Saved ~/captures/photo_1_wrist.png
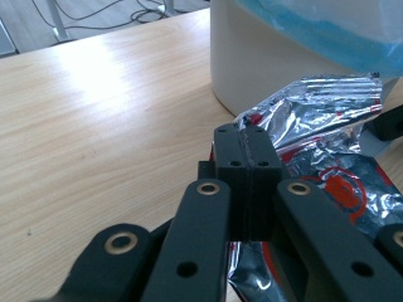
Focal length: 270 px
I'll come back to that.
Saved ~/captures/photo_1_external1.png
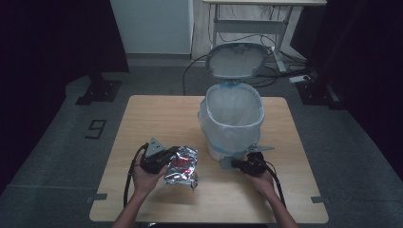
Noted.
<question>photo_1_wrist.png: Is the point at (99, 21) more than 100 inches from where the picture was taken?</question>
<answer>No.</answer>
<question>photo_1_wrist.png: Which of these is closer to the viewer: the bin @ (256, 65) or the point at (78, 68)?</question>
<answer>The bin @ (256, 65).</answer>
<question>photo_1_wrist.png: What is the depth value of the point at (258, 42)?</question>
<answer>About 8.6 inches.</answer>
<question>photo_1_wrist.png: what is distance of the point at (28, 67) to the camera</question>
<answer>About 14.8 inches.</answer>
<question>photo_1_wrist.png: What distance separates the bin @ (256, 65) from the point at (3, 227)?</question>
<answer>About 9.5 inches.</answer>
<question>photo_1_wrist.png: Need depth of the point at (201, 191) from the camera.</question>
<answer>About 3.1 inches.</answer>
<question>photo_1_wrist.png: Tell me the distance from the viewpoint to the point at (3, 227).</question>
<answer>About 8.7 inches.</answer>
